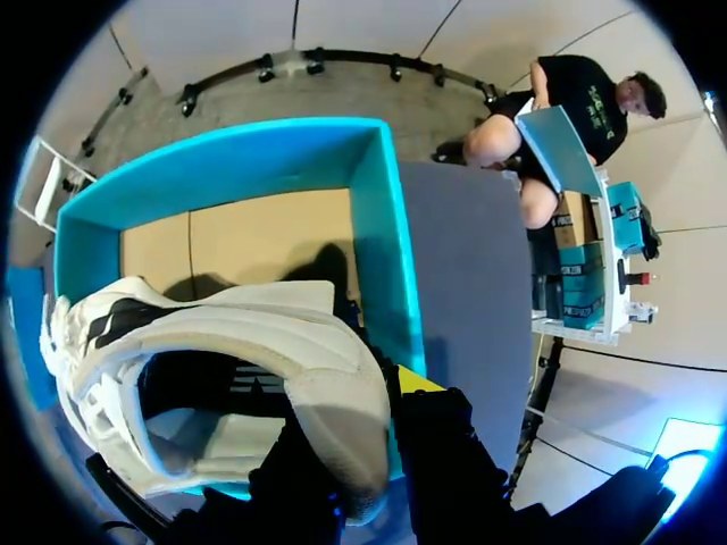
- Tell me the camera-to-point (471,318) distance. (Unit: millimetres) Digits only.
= 343
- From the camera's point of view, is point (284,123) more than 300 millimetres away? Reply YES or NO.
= NO
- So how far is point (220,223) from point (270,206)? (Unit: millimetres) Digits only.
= 67
